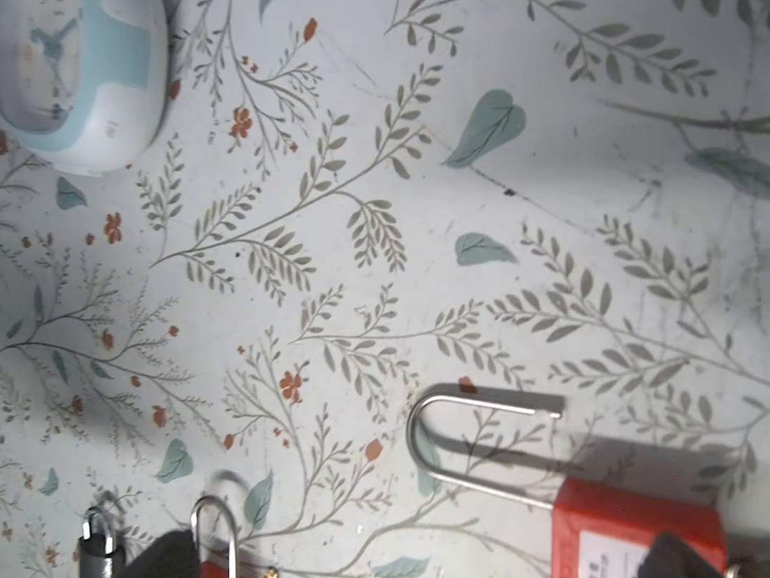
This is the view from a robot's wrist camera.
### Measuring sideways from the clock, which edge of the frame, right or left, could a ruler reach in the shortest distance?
Left.

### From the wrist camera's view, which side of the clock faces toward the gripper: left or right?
Right.

